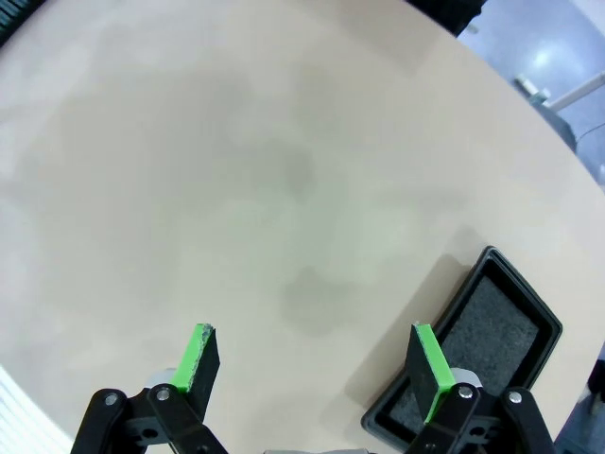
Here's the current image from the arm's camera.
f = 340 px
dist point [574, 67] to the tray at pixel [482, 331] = 207.3 centimetres.
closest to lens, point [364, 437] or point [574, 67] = Point [364, 437].
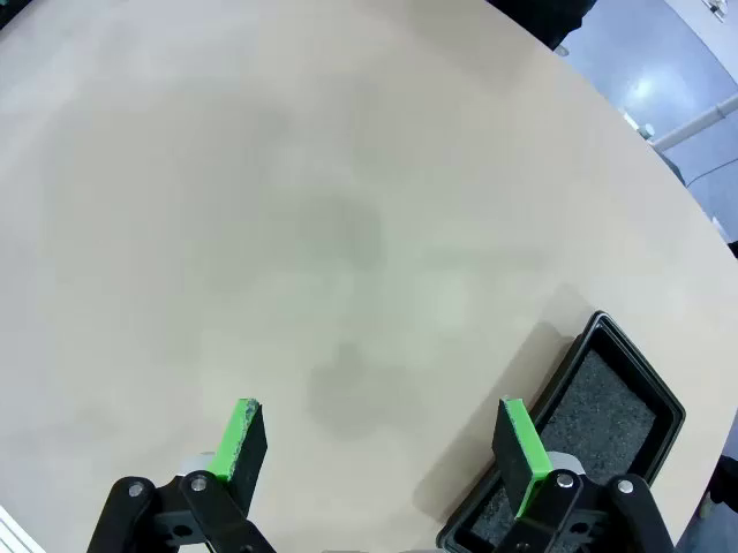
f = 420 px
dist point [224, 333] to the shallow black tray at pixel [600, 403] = 26.7 centimetres.
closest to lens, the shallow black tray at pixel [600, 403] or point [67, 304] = Point [67, 304].
